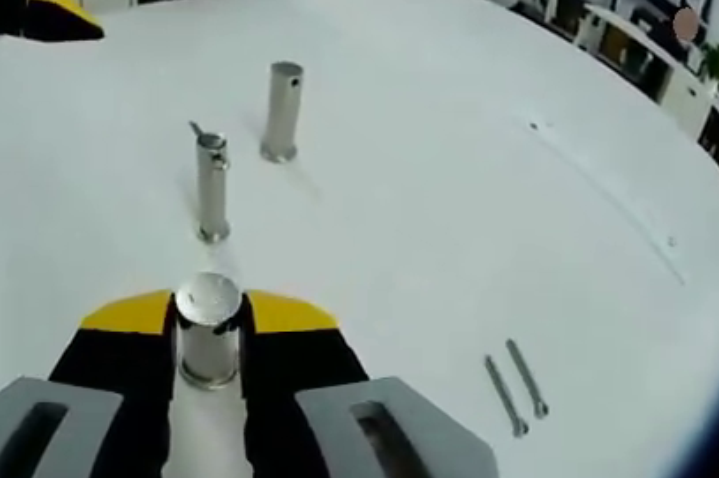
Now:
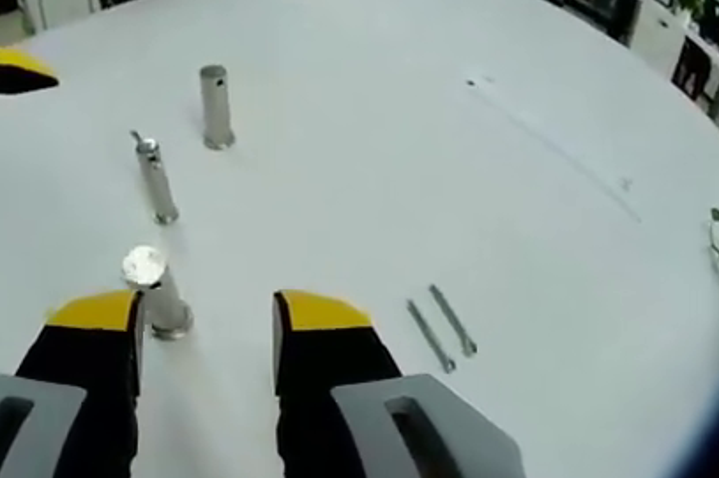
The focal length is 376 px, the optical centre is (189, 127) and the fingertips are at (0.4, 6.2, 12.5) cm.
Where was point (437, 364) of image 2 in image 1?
[510, 427]
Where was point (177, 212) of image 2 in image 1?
[228, 229]
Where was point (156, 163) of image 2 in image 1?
[220, 162]
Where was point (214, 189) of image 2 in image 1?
[273, 207]
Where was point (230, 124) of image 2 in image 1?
[294, 134]
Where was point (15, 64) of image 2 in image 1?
[53, 1]
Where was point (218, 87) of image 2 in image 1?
[291, 87]
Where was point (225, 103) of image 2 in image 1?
[295, 107]
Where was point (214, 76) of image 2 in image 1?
[289, 74]
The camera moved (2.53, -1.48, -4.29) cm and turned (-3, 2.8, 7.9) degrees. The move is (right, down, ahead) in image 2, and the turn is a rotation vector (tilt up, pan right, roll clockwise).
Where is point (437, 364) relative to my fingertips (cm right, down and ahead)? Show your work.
Match in image 1: (510, 427)
Lens distortion: too large to triangulate
Depth by eye ≈ 13.6 cm
Right of the camera ≈ 13.2 cm
Down from the camera ≈ 12.6 cm
From the fingertips = (right, down, depth) − fingertips = (13.2, 12.6, 13.6) − (0.4, 6.2, 12.5) = (12.8, 6.4, 1.1) cm
Would closing now pinch that exact spot? no
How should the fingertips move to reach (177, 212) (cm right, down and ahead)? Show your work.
Match in image 1: (228, 229)
Lens distortion: small
Without the rotation = (228, 229) rotated by (3, -2.8, -7.9) degrees = (221, 203)
Disparity in x = 221 − 177 = 44 px
Pixels from centre = 221 − 189 = 32 px
Depth = (focal length × move right − pixels from centre × move ahead) / disparity = (376 × 2.53 − 32 × (-4.29)) / 44 = (951.28 − (-137.28)) / 44 = 1088.56 / 44 = 24.7 cm
Right of the camera ≈ -0.8 cm
Down from the camera ≈ 5.8 cm
From the fingertips = (right, down, depth) − fingertips = (-0.8, 5.8, 24.7) − (0.4, 6.2, 12.5) = (-1.2, -0.4, 12.2) cm
Would closing now pinch that exact spot? no
